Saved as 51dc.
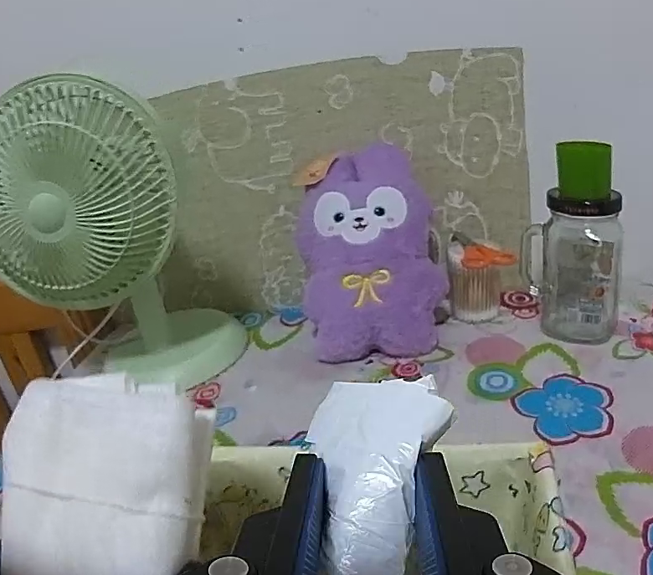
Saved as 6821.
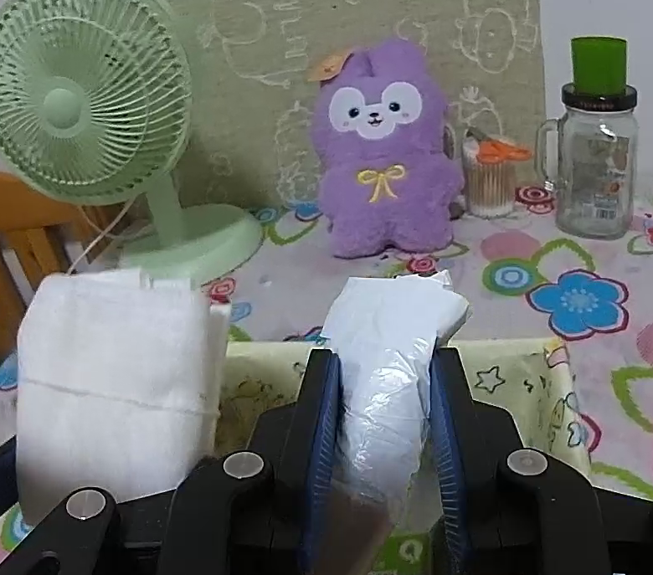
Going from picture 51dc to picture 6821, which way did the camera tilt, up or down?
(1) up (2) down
2
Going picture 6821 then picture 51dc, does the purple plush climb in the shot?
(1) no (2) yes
1
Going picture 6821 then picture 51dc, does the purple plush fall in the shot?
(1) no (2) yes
2
